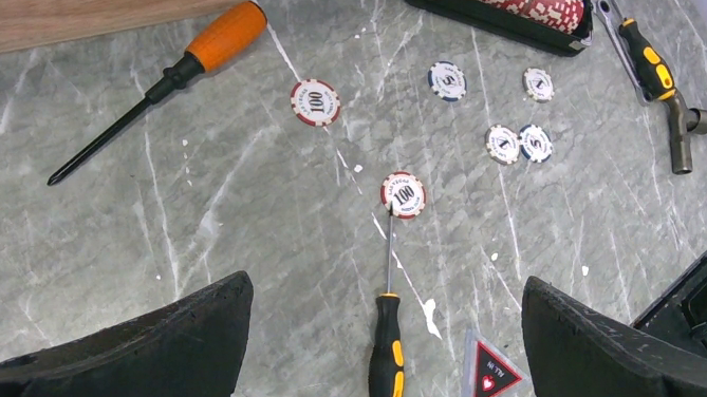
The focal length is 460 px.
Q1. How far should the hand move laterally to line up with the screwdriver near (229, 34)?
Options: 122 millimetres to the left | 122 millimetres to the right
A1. 122 millimetres to the left

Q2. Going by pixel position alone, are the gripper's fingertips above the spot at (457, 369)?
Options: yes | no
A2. yes

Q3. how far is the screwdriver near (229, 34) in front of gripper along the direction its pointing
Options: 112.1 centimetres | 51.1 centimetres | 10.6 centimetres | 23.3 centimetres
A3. 23.3 centimetres

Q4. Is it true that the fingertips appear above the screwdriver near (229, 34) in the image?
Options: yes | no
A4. no

